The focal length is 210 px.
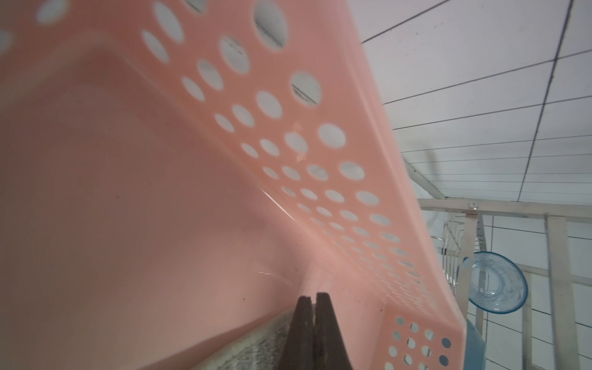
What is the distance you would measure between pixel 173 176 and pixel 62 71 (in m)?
0.044

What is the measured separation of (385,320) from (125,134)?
0.936ft

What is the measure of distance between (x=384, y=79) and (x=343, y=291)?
18.1 centimetres

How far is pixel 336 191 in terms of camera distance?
0.085m

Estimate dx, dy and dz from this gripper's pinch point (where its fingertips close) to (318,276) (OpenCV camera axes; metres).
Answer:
(0.015, 0.018, 0.070)

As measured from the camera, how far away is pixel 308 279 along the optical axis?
15.6 centimetres

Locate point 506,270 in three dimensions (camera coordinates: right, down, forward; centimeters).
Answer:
(29.6, 11.6, 29.7)

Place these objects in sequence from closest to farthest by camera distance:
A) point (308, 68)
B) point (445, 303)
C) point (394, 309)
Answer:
point (308, 68) < point (445, 303) < point (394, 309)

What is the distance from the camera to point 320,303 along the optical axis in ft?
0.274

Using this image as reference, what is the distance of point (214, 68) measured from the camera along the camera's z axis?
0.062 meters

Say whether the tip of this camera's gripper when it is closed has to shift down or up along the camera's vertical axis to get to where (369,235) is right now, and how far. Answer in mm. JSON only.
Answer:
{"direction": "up", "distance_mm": 26}

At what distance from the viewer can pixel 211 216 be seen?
10.1 cm

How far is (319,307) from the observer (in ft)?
0.268

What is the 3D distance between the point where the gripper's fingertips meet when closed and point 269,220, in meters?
0.048

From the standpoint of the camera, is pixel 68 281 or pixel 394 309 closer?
pixel 68 281

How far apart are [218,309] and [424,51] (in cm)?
20.3

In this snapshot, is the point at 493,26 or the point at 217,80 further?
the point at 493,26

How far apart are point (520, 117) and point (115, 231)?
0.314m

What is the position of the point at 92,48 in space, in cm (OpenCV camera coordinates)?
(-7.1, -4.4, 7.1)

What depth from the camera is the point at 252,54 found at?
51mm

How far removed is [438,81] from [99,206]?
22.9cm

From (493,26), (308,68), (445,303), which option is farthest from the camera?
(445,303)

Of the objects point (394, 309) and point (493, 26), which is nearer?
point (493, 26)

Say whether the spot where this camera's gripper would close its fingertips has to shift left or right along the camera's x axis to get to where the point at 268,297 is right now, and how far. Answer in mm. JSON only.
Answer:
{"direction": "left", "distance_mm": 20}

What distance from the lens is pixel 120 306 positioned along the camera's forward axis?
7.8 cm

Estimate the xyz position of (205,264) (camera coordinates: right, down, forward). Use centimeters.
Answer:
(-4.6, 3.6, 10.0)

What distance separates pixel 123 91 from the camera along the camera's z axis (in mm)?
77
